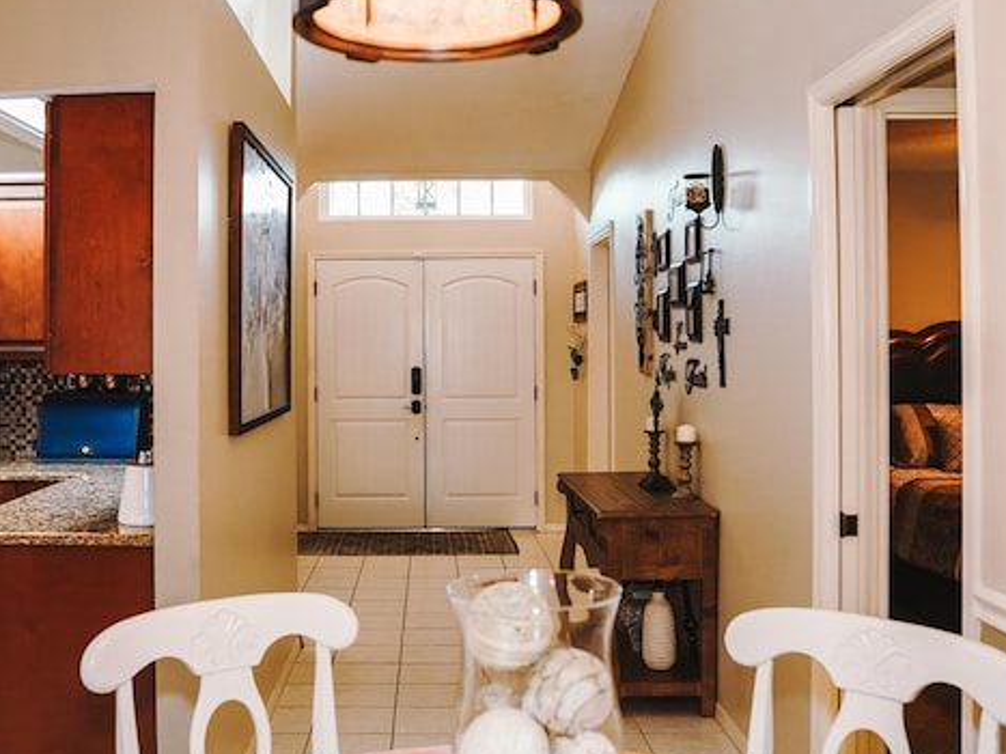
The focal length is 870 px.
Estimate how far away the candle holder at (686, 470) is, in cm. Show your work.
Edges: (687, 443), (686, 497)
Physical span ~ 21.3 cm
Span in the image = sqrt((687 - 686)**2 + (497 - 443)**2) = 54 px
Depth = focal length * physical span / span in the image = 870 * 21.3 / 54 = 343.2 cm
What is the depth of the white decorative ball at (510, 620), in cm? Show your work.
Edges: (465, 626), (556, 626)
Physical span ~ 10.7 cm
Span in the image = 556 - 465 = 91 px
Depth = focal length * physical span / span in the image = 870 * 10.7 / 91 = 102.3 cm
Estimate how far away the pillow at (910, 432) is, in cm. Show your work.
Edges: (913, 403), (913, 468)
Physical span ~ 32.3 cm
Span in the image = 468 - 403 = 65 px
Depth = focal length * physical span / span in the image = 870 * 32.3 / 65 = 432.3 cm
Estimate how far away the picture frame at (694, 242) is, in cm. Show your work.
Edges: (694, 218), (692, 261)
Physical span ~ 16.6 cm
Span in the image = sqrt((694 - 692)**2 + (261 - 218)**2) = 43 px
Depth = focal length * physical span / span in the image = 870 * 16.6 / 43 = 335.9 cm
